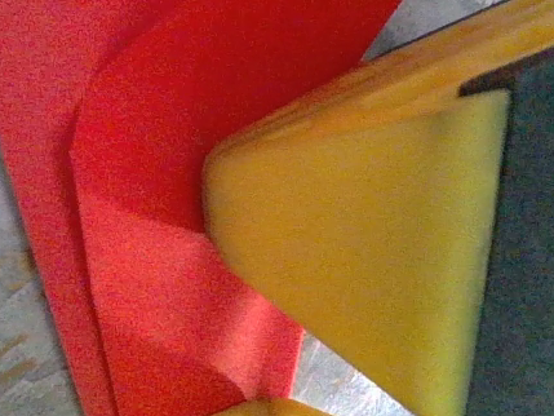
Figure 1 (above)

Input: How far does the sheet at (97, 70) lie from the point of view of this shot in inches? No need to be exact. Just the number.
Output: 2
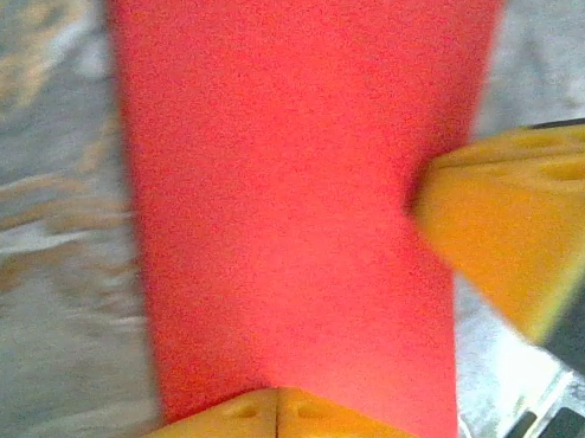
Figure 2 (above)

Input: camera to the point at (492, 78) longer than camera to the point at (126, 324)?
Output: yes
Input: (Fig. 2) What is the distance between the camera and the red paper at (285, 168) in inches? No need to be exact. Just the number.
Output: 3
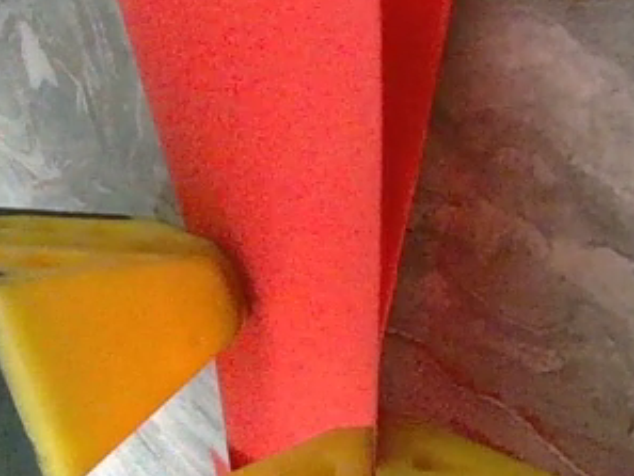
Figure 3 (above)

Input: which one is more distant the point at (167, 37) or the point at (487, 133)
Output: point at (167, 37)
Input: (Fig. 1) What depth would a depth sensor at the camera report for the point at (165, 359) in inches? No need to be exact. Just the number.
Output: 3
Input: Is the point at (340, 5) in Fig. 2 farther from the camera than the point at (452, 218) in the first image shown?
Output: yes
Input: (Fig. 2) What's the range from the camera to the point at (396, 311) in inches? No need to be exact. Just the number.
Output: 5
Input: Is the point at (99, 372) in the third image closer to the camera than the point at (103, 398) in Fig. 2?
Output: no
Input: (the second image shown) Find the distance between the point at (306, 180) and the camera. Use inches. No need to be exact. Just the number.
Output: 3
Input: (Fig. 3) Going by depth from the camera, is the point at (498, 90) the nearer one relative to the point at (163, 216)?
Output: yes
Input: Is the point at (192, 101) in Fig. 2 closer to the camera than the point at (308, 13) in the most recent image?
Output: yes
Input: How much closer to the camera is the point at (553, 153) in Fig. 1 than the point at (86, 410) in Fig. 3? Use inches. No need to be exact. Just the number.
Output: 3
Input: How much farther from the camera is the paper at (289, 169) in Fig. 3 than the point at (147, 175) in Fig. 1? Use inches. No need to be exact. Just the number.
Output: 2
